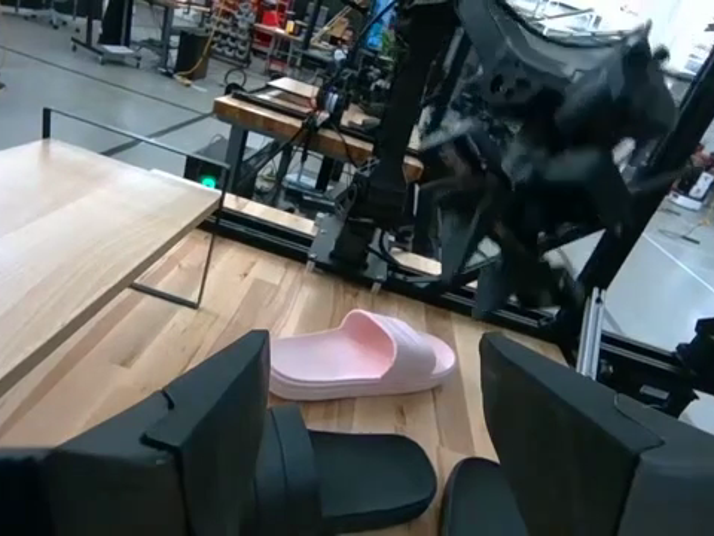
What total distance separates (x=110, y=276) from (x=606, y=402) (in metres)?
0.330

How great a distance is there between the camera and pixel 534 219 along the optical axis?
1.212 ft

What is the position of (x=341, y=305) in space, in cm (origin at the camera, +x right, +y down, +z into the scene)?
(-2.3, 5.4, 69.1)

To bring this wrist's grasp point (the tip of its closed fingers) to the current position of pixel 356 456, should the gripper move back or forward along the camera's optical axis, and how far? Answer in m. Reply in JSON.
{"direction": "forward", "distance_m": 0.300}

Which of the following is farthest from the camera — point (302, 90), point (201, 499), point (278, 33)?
point (278, 33)

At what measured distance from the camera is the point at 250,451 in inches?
3.50

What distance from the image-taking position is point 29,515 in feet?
0.112

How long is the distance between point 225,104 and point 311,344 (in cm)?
141.6

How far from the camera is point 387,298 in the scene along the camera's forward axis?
755mm

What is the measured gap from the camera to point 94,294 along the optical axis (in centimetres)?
30.6

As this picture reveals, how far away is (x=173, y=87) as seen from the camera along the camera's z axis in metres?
4.871

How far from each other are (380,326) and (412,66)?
1.104 ft

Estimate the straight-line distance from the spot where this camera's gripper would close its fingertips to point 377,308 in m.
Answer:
0.608

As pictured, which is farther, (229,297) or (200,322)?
(229,297)

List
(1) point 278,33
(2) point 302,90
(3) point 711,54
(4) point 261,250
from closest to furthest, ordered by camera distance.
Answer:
(3) point 711,54 → (4) point 261,250 → (2) point 302,90 → (1) point 278,33

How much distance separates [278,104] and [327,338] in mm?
1512

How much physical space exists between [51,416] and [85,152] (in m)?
0.276

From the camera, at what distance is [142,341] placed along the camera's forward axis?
1.631ft

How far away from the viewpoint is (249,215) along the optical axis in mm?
825

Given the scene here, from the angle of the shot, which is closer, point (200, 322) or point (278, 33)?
point (200, 322)

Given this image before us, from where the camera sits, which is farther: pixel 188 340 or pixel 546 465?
pixel 188 340

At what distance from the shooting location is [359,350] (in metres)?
0.553

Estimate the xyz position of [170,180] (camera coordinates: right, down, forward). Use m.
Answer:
(-0.200, -0.093, 0.508)

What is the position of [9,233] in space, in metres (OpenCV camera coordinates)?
(-0.250, -0.025, 0.334)

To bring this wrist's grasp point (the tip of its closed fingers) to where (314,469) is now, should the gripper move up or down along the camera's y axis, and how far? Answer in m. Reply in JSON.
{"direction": "down", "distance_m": 0.126}

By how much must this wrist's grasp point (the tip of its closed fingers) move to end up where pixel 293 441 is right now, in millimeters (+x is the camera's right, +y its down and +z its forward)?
(-53, 110, 248)

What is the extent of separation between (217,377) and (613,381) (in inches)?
34.14
